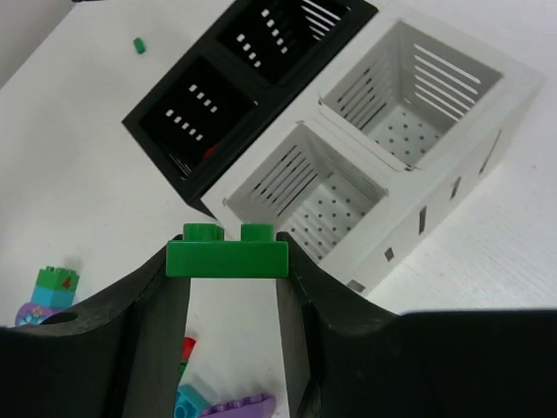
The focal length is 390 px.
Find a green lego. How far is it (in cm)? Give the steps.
Pixel: (202, 255)
Edges: (167, 251), (287, 251)
Span in pixels = 287 − 167 = 120 px
Physical span ≈ 3.5 cm
Distance = focal length × physical span ÷ span in pixels = 390 × 3.5 ÷ 120 = 11.4 cm
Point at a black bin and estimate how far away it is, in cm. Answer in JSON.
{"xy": [267, 47], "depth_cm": 35.8}
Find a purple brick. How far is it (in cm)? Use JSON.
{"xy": [253, 410], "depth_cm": 31.3}
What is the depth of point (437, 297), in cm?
31.1
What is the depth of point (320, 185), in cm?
35.1
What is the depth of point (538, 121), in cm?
32.0
